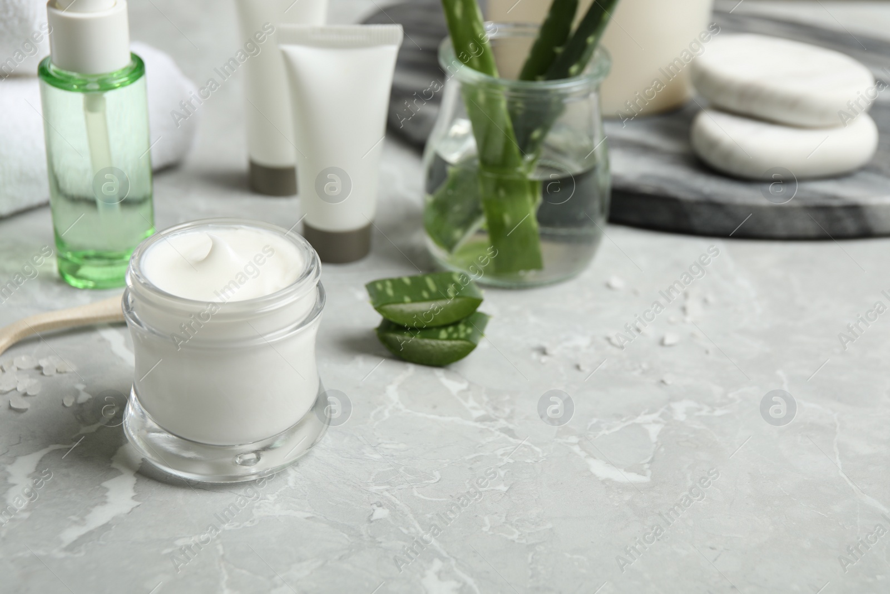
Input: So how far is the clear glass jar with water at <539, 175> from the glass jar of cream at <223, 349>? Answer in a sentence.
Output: A straight line from the clear glass jar with water at <539, 175> to the glass jar of cream at <223, 349> would be 16.3 centimetres long.
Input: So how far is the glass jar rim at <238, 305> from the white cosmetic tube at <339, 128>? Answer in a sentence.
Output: A straight line from the glass jar rim at <238, 305> to the white cosmetic tube at <339, 128> would be 13.1 centimetres long.
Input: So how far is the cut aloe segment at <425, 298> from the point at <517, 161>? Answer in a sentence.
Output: A straight line from the cut aloe segment at <425, 298> to the point at <517, 161> would be 7.0 centimetres long.
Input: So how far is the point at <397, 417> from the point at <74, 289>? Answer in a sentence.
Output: A straight line from the point at <397, 417> to the point at <74, 289> would be 13.8 centimetres long.
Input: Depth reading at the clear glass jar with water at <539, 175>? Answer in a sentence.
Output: From the viewpoint of this photo, the clear glass jar with water at <539, 175> is 49.4 centimetres away.
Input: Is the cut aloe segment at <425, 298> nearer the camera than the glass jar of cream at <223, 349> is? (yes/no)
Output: No
